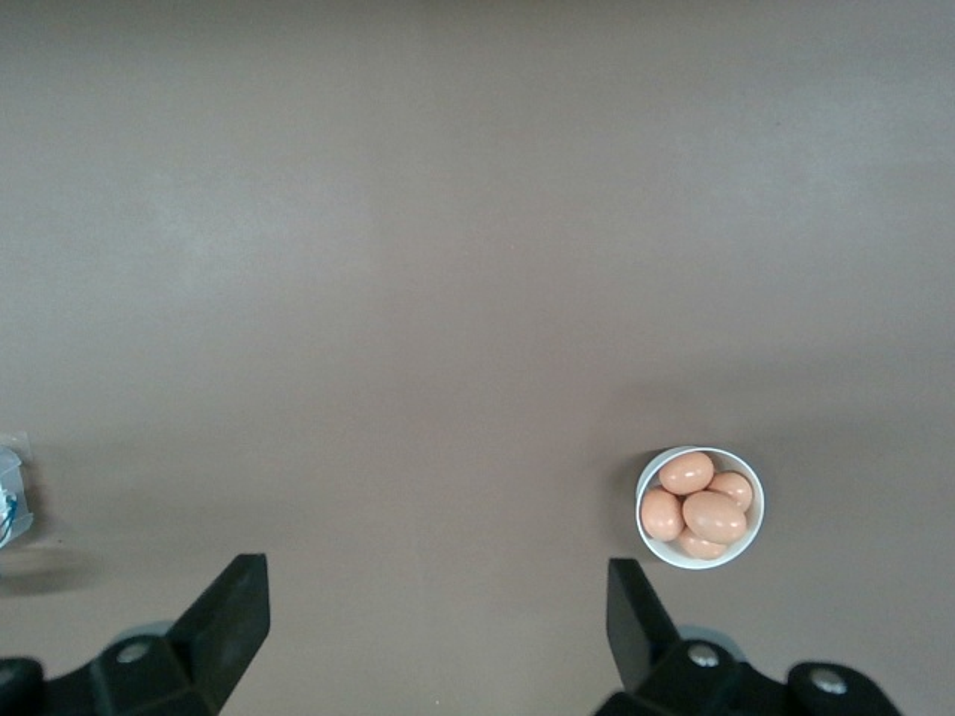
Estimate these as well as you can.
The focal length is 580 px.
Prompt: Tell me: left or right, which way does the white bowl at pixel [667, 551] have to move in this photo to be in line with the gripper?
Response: Left

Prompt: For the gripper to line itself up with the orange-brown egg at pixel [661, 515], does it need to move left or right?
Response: Right

